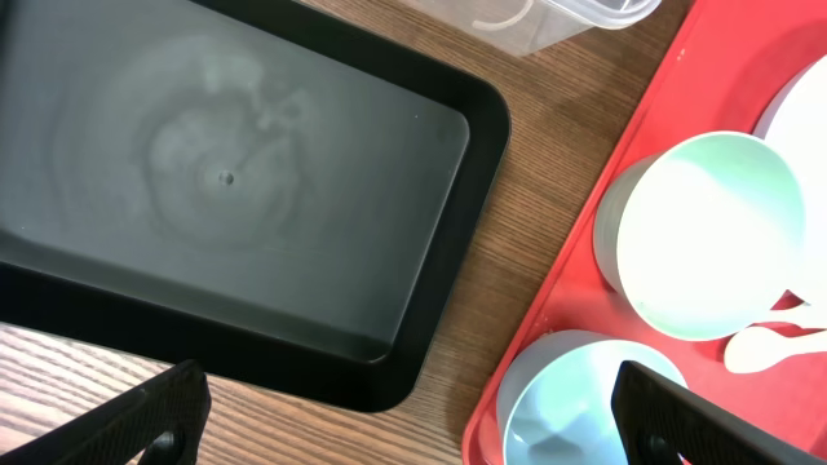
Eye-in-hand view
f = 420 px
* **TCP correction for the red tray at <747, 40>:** right: 215 mm, up: 66 mm
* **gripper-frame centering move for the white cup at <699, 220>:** right: 191 mm, down: 42 mm
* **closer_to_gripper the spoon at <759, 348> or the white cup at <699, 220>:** the white cup
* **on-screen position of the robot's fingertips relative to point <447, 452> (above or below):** above
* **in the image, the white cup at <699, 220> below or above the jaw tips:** above
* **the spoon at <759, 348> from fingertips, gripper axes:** right: 248 mm, down: 133 mm, forward: 161 mm
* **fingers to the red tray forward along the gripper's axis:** 225 mm
